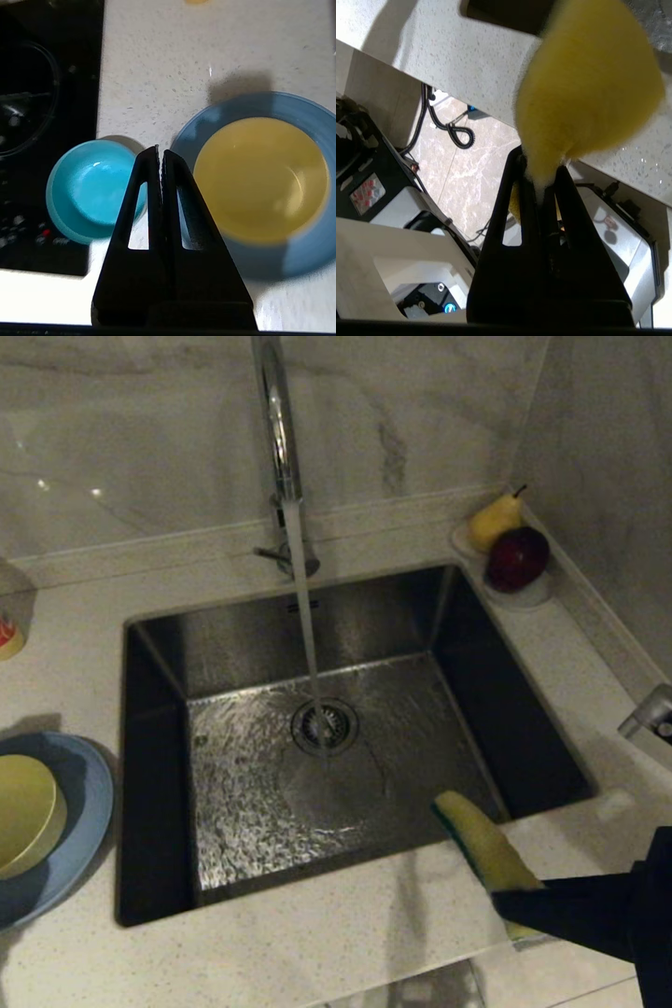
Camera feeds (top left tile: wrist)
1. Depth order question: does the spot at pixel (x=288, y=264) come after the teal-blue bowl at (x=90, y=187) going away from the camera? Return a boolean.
false
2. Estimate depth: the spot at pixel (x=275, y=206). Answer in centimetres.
33.1 centimetres or so.
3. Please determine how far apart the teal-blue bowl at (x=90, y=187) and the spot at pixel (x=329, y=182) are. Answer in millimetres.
Roughly 257 millimetres.
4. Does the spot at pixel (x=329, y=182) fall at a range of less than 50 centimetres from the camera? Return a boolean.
true
